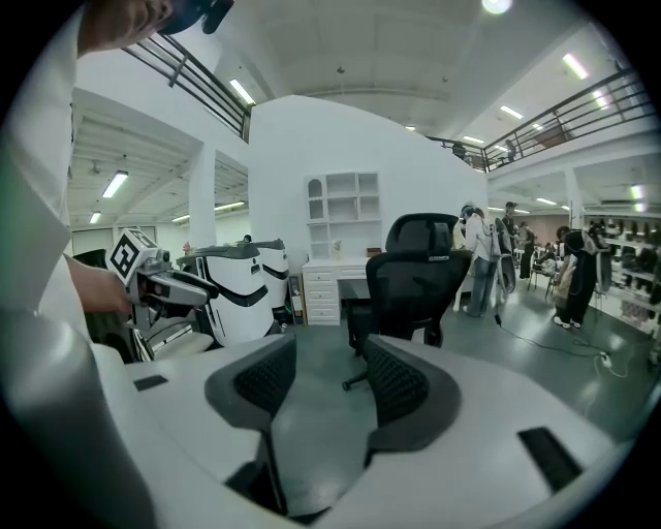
Looking at this photo, what's the depth of the desk at (324, 285)? [cm]
Answer: 174 cm.
From the camera, how far is the chair at (413, 285)? [cm]
Answer: 59 cm.
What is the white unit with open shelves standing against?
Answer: It is standing against the large white wall.
depth from camera for the spot at pixel (332, 229)
[cm]
Answer: 209 cm.
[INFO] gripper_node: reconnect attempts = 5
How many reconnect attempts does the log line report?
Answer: The log line reports 5 reconnect attempts.
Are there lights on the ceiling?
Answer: Yes, several bright lights are on the ceiling.
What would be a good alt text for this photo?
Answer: A fisheye view of a large indoor workspace with a black office chair, white furniture and people standing in the background.
